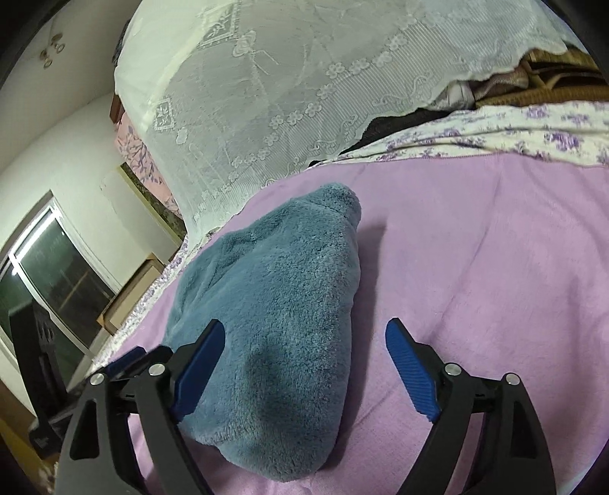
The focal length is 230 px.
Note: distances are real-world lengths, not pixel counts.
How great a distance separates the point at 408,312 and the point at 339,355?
63 mm

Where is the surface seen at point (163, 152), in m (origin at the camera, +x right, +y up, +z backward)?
(-0.626, 0.467, -0.805)

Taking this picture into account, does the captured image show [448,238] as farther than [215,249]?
No

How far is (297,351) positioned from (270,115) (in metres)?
0.650

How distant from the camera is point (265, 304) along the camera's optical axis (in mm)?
155

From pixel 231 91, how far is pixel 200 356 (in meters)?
0.733

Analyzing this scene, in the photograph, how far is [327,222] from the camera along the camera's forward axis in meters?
0.197

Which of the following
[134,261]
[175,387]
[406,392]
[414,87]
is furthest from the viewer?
[134,261]

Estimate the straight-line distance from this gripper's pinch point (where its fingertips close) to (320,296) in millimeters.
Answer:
27

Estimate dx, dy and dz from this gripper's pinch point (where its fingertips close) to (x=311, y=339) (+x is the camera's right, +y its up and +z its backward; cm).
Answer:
(0.2, -1.1, -0.5)

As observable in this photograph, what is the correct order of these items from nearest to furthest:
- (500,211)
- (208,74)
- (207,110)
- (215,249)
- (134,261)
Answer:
1. (500,211)
2. (215,249)
3. (208,74)
4. (207,110)
5. (134,261)

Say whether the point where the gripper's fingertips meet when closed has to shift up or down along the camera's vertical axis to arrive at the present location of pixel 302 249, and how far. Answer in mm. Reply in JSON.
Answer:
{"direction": "up", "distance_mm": 44}

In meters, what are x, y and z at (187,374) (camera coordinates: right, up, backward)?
(-0.043, -0.042, -0.070)

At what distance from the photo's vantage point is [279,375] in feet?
0.395

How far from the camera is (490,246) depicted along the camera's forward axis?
0.472ft

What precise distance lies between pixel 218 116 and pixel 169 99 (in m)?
0.263

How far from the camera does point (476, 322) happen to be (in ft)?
0.376

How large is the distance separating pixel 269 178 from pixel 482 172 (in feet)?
2.142

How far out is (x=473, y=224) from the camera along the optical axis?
17.0cm

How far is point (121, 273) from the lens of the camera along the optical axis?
126.2 centimetres

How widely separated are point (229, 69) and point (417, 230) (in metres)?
0.676

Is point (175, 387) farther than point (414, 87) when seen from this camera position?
No

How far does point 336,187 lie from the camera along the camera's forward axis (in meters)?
0.226

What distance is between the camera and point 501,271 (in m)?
0.124

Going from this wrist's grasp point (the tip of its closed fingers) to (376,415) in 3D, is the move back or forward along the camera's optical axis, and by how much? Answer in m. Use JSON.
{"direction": "back", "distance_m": 0.020}

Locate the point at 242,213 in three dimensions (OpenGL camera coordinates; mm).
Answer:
(-199, 142, -702)

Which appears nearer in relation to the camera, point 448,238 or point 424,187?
point 448,238
